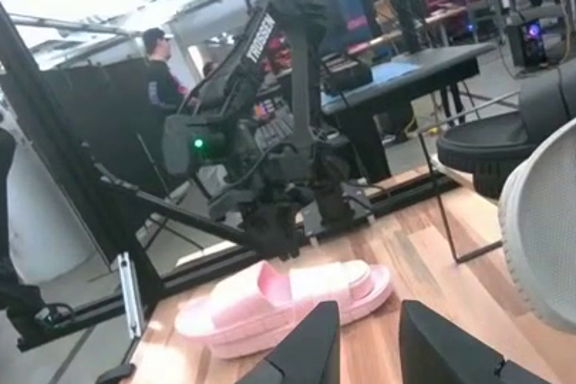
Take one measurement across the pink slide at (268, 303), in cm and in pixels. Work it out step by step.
Physical size ≈ 26.6 cm
Endpoints: (178, 332), (385, 267)
Size in pixels = √((385 - 178)² + (332 - 267)²) = 217 px
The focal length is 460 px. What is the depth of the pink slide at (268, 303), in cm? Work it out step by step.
Depth = focal length · physical size / size in pixels = 460 · 26.6 / 217 = 56.4 cm
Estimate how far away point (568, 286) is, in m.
0.199
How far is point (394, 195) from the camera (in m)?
0.842
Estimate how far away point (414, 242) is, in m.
0.683
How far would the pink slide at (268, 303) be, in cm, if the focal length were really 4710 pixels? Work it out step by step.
Depth = focal length · physical size / size in pixels = 4710 · 26.6 / 217 = 577.4 cm
